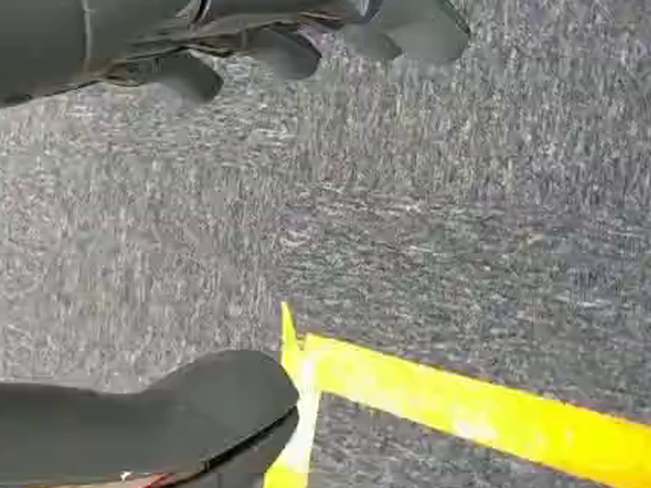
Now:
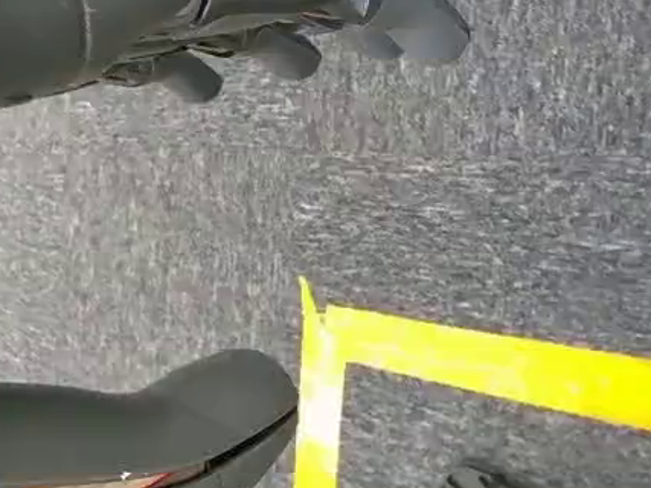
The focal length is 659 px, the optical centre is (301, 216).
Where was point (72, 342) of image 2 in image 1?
[51, 344]
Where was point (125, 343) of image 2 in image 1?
[105, 351]
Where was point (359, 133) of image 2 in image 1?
[350, 166]
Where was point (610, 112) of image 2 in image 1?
[596, 172]
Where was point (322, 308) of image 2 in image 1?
[302, 336]
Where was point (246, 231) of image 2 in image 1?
[232, 251]
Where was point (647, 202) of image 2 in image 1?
[625, 263]
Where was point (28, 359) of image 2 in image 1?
[6, 356]
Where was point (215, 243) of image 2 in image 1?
[201, 260]
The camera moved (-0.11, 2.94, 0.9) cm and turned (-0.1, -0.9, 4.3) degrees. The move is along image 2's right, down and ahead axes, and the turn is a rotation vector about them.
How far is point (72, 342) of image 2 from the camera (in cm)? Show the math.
In image 1: (51, 344)
Lens distortion: small
With the camera's turn undone = (51, 344) rotated by (0.1, 0.9, -4.3) degrees = (73, 360)
Shift in y = 360 - 342 = 18 px
Pixels from centre = 360 - 216 = 144 px
Depth = (focal length * move down - pixels from centre * move ahead) / shift = (659 * 2.94 - 144 * 0.9) / 18 = (1937.46 - 129.6) / 18 = 1807.86 / 18 = 100.4 cm
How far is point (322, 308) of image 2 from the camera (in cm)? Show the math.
In image 1: (302, 336)
Lens distortion: small
With the camera's turn undone = (302, 336) rotated by (0.1, 0.9, -4.3) degrees = (321, 334)
Shift in y = 334 - 308 = 26 px
Pixels from centre = 334 - 216 = 118 px
Depth = (focal length * move down - pixels from centre * move ahead) / shift = (659 * 2.94 - 118 * 0.9) / 26 = (1937.46 - 106.2) / 26 = 1831.26 / 26 = 70.4 cm
